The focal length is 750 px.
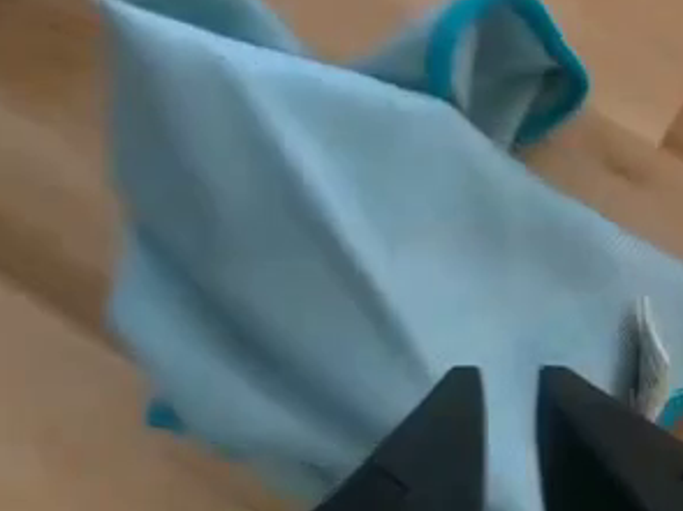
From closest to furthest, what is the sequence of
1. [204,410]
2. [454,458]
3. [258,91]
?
1. [454,458]
2. [258,91]
3. [204,410]

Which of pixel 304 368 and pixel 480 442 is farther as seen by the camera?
pixel 304 368

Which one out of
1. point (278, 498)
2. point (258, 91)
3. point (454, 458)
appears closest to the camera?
point (454, 458)

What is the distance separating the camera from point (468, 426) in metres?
0.082

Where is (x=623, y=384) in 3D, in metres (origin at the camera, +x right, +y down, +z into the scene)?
(0.067, 0.031, 0.169)

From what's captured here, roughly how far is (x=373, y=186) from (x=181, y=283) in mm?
51

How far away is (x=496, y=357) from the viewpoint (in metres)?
0.160

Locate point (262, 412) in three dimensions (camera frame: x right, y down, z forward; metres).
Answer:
(-0.017, 0.035, 0.172)

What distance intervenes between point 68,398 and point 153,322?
0.066 meters

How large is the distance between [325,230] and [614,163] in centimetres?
9.8

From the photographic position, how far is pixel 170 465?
0.739ft

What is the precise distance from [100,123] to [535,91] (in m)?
0.126

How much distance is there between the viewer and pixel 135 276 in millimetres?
185

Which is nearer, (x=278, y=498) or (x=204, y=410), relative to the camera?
(x=204, y=410)

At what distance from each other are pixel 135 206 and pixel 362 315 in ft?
0.190

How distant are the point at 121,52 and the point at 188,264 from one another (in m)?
0.046

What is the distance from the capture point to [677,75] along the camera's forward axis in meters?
0.205

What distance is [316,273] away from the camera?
0.520 feet

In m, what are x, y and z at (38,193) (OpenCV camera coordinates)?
(-0.087, -0.018, 0.234)

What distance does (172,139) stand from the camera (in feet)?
0.528

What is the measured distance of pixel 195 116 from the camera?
0.517 feet

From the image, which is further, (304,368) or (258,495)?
(258,495)

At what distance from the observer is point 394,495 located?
6.7 centimetres
